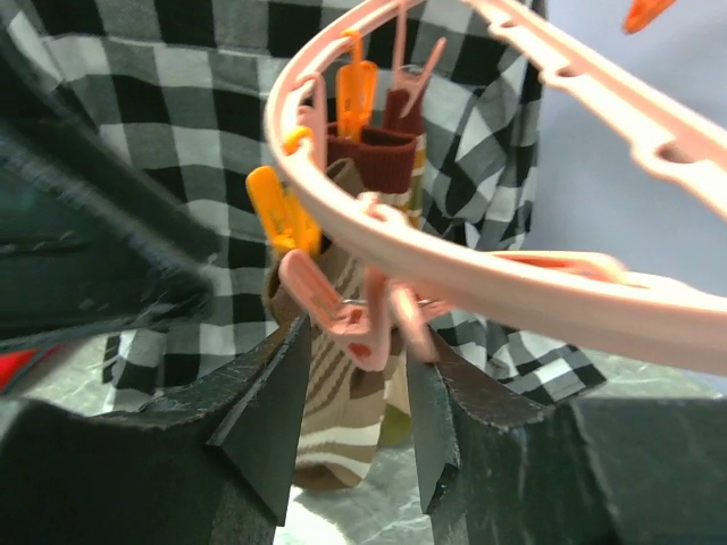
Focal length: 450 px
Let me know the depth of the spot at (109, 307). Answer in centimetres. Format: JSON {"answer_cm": 11.3}
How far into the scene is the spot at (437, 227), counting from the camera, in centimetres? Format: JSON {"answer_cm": 49.5}
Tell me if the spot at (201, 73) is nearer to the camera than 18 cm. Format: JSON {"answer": false}
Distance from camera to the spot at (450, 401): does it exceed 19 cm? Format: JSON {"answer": false}
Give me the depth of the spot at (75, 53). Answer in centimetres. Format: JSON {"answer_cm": 33.0}
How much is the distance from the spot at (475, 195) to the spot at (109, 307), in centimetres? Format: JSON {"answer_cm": 37.9}
